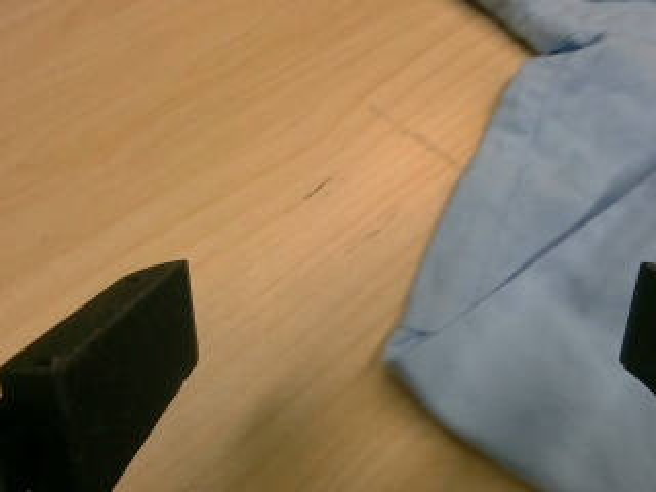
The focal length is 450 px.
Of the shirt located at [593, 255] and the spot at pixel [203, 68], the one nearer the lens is the shirt located at [593, 255].
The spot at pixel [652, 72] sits 0.17 meters from the camera.
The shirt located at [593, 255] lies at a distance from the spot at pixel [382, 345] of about 0.07 meters.
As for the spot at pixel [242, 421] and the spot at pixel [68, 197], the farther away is the spot at pixel [68, 197].
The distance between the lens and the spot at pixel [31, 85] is 0.19 meters.
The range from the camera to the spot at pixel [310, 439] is 0.12 meters.
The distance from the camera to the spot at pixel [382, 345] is 0.13 meters.
